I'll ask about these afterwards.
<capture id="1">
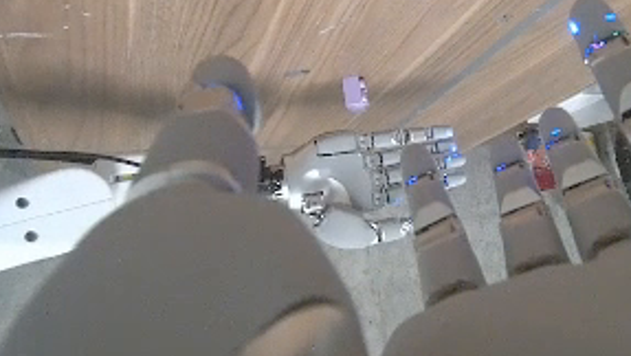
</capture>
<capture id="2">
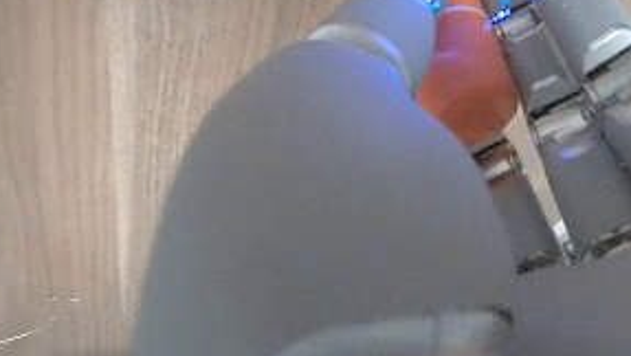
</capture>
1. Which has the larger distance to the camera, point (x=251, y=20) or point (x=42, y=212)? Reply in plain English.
Probably point (x=42, y=212).
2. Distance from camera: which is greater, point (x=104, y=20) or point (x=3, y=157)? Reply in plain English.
Point (x=3, y=157) is the more distant one.
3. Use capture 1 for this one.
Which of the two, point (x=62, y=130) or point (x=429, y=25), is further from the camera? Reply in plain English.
Point (x=62, y=130) is further.
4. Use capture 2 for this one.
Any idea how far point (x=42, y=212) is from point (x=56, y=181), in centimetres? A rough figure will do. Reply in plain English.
Best guess: 3 cm.
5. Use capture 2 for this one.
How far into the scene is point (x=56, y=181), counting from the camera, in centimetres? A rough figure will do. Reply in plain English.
About 28 cm.
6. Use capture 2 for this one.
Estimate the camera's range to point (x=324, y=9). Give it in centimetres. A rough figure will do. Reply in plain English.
23 cm from the camera.
